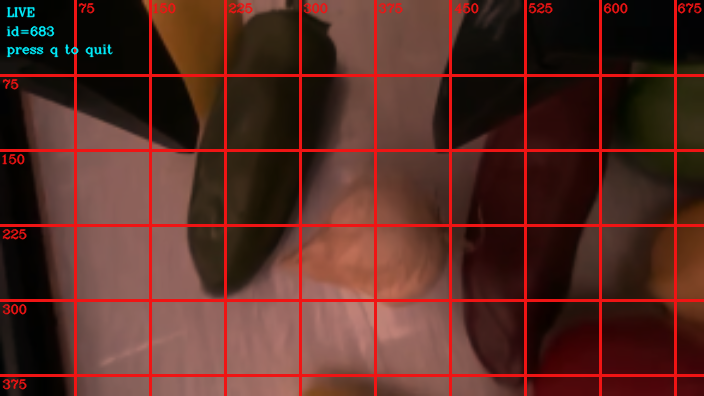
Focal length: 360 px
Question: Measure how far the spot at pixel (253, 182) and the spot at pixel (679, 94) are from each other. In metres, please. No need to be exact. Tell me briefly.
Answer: Around 0.15 m, point to point.

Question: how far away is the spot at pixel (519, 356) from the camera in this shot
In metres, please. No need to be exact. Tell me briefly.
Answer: Depth: 0.12 m.

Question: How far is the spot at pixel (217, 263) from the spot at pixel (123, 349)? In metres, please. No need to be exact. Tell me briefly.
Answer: Straight line: 0.08 m.

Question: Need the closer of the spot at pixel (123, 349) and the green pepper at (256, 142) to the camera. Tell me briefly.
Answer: The green pepper at (256, 142), I think.

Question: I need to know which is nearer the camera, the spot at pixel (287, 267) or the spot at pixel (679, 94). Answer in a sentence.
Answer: I'd say the spot at pixel (679, 94).

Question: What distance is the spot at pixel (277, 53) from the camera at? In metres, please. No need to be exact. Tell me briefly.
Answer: 0.15 m, roughly.

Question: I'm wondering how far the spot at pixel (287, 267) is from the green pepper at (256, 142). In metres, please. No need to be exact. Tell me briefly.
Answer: Roughly 0.06 m in a straight line.

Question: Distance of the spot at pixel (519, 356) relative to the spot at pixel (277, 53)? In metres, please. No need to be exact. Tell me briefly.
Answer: Estimated: 0.15 m.

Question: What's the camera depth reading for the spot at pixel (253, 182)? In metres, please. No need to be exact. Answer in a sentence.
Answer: It's roughly 0.15 m from the lens.

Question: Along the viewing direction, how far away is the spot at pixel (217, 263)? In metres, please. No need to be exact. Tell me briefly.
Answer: About 0.15 m.

